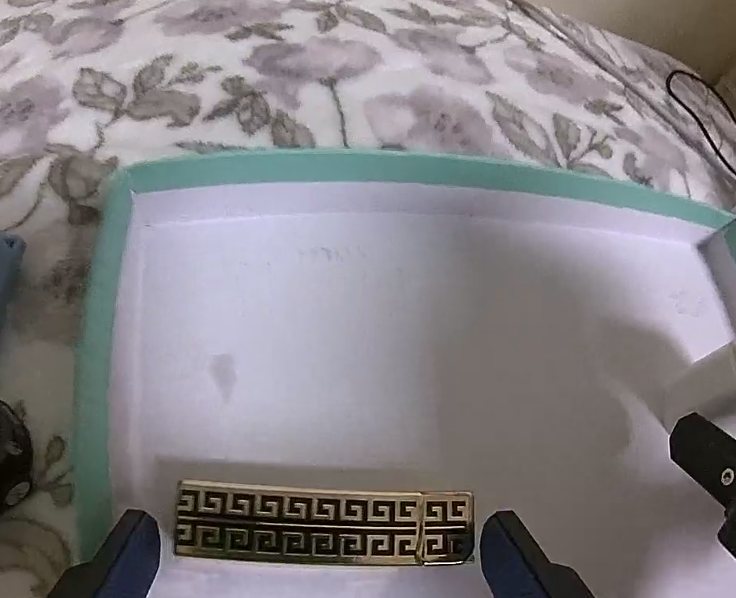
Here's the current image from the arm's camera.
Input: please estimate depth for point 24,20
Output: Roughly 23.3 centimetres.
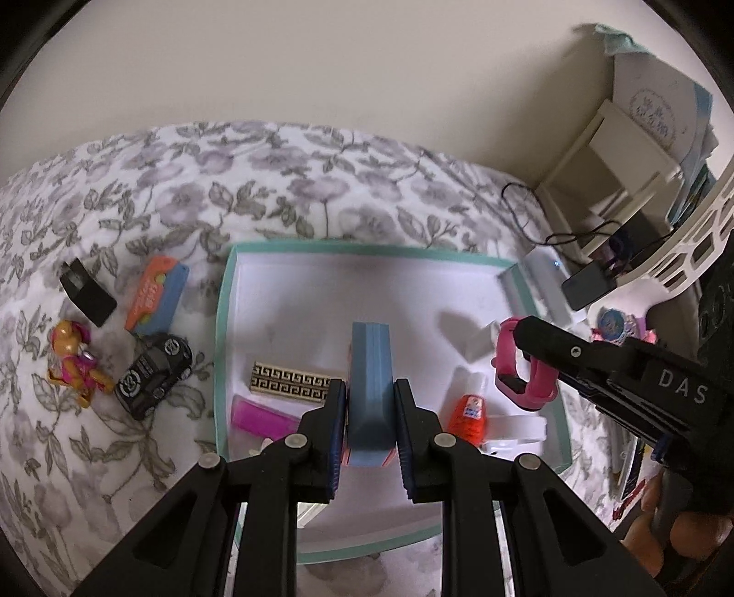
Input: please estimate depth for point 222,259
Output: Roughly 22.2 centimetres.
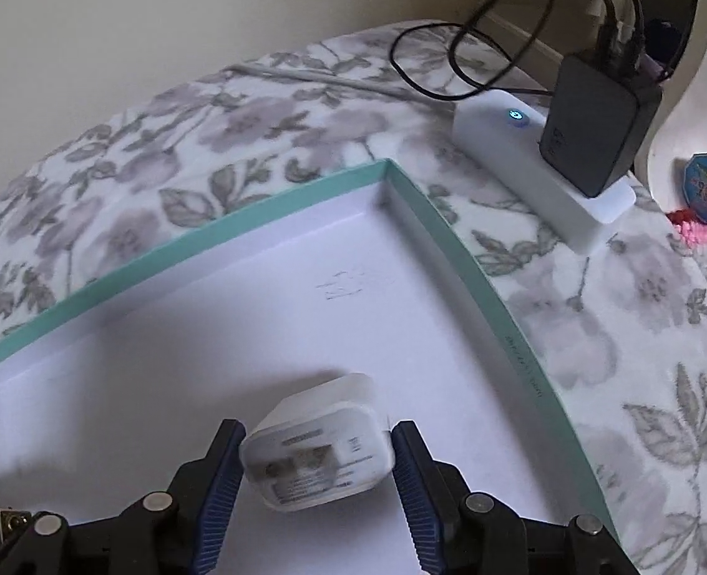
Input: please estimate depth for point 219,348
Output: Roughly 16.6 centimetres.
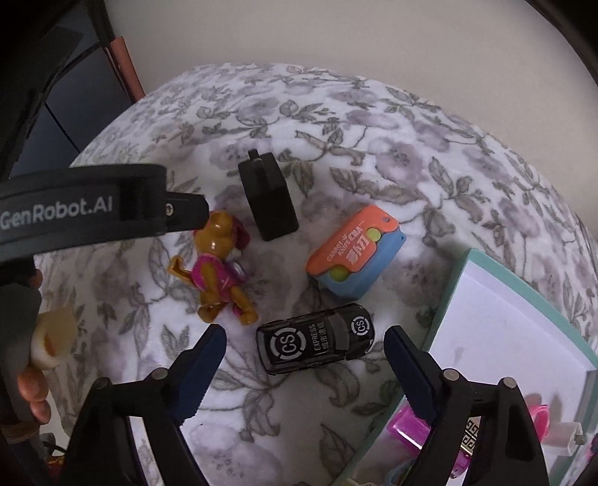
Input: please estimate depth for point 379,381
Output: Roughly 12.6 centimetres.
